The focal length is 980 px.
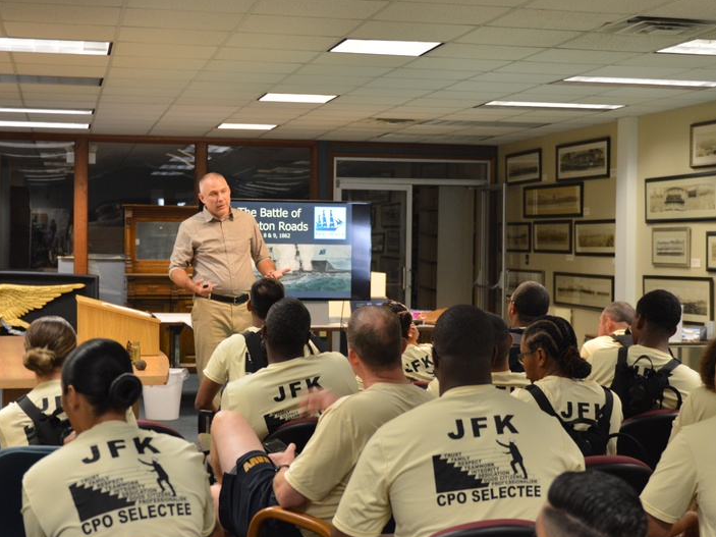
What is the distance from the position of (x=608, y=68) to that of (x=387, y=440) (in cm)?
573

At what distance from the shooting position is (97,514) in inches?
83.7

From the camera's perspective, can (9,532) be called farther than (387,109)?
No

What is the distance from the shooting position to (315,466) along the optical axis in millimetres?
2631

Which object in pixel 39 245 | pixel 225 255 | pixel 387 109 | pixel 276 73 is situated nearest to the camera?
pixel 225 255

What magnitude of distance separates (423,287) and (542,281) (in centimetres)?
202

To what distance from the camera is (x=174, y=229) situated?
39.0ft

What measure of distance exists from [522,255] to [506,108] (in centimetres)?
366

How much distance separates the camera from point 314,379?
140 inches

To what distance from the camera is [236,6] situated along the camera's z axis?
549 cm

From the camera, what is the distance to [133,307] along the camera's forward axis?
37.9 feet

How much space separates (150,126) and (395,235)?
380 centimetres

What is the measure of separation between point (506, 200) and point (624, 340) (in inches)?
344

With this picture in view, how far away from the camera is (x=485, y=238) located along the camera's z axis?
1322 cm

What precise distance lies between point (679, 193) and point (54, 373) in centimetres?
723

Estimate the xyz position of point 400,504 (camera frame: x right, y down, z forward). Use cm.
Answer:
(10, 54, 225)

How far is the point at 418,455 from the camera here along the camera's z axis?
2.23 metres

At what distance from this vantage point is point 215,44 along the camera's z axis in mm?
6541

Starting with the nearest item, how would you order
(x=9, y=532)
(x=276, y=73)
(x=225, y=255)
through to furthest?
(x=9, y=532)
(x=225, y=255)
(x=276, y=73)

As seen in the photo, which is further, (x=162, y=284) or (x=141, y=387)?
(x=162, y=284)

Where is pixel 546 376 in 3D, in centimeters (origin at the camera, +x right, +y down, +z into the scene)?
(66, 38, 342)

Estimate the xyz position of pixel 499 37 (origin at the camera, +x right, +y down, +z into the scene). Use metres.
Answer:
(0.90, -1.48, 6.21)

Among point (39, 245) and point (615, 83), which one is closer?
point (615, 83)
